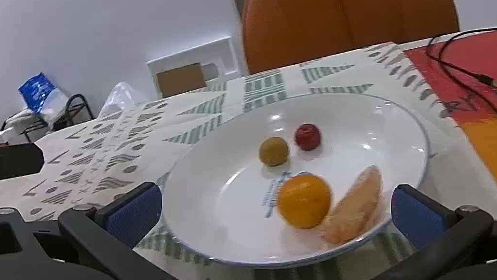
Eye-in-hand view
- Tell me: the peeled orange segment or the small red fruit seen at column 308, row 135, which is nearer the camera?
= peeled orange segment
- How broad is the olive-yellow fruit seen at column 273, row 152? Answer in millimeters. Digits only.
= 28
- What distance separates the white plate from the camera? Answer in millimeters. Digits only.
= 300
